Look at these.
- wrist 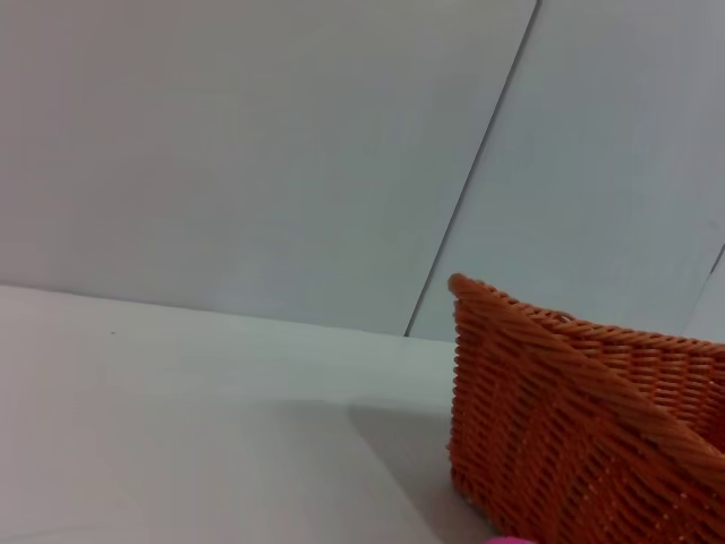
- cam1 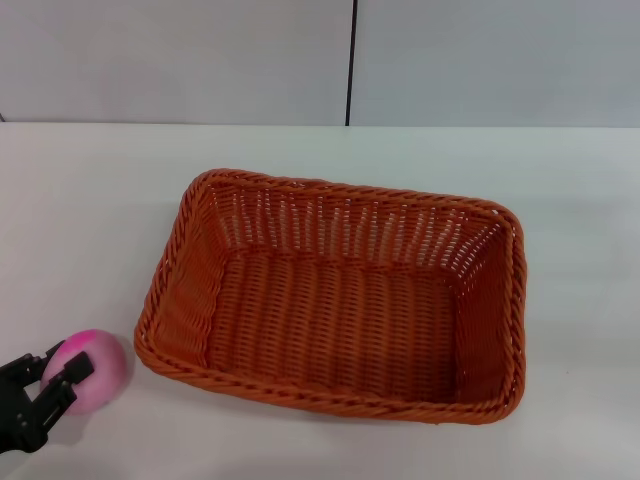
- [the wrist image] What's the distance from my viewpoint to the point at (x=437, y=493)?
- Roughly 41.1 cm.
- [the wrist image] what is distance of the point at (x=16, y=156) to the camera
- Roughly 45.1 cm.
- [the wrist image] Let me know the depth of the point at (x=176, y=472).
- Roughly 35.1 cm.
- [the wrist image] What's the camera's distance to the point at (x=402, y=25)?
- Roughly 50.4 cm.
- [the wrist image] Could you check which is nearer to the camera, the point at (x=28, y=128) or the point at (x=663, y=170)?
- The point at (x=28, y=128).
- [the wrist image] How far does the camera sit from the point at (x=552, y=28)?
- Roughly 54.8 cm.
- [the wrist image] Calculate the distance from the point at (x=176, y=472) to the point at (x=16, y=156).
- Roughly 24.0 cm.
